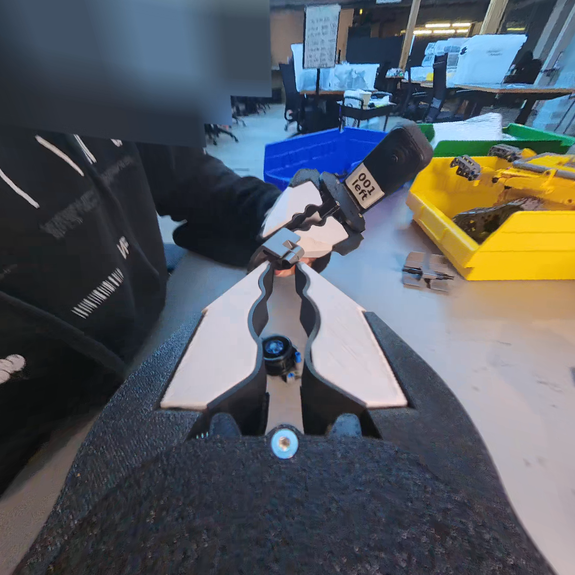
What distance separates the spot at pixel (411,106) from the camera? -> 12.4 ft.
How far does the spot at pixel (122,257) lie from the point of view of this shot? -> 0.7 ft.
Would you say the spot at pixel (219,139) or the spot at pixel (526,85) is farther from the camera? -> The spot at pixel (219,139).
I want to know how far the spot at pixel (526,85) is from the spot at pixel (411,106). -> 4.9 ft.
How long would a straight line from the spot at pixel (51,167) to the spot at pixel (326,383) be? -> 0.8 ft.
